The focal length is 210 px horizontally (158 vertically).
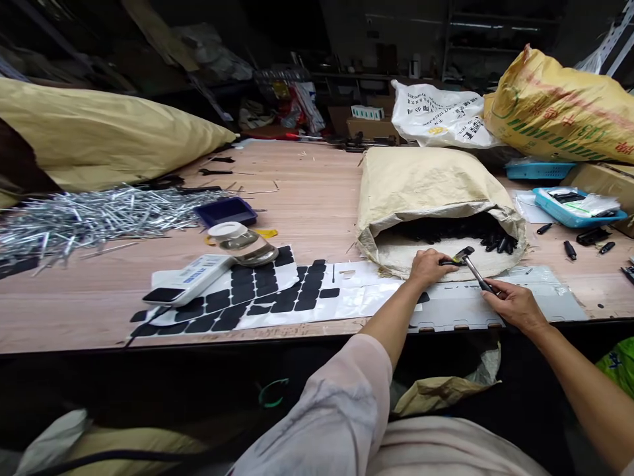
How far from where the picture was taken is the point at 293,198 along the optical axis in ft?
2.728

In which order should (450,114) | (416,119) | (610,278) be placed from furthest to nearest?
(416,119), (450,114), (610,278)

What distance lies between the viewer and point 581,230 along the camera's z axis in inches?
14.13

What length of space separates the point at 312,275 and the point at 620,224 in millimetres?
902

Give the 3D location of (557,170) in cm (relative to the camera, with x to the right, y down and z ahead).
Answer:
(72.7, -30.9, 42.9)

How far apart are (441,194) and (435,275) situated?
31.1 cm

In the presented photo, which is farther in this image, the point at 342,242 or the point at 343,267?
the point at 342,242

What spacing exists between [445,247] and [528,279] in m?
0.222

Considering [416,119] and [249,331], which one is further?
[416,119]

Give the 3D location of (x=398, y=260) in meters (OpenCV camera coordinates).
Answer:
(0.175, 0.074, 0.490)

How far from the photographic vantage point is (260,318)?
0.499 m

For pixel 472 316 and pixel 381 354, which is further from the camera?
pixel 472 316

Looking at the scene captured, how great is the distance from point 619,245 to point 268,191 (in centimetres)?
113.8

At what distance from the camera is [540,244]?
37.4cm

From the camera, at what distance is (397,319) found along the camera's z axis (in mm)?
310

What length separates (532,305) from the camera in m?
0.237

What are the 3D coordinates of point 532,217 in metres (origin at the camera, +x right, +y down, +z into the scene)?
(0.608, -0.089, 0.438)

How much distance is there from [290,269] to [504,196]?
602 mm

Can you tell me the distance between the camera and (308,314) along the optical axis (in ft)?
1.540

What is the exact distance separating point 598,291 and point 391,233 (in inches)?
20.95

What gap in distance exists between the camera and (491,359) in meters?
0.321

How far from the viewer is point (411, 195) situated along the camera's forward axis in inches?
20.65

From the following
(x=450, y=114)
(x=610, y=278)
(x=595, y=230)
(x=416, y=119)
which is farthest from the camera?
(x=416, y=119)
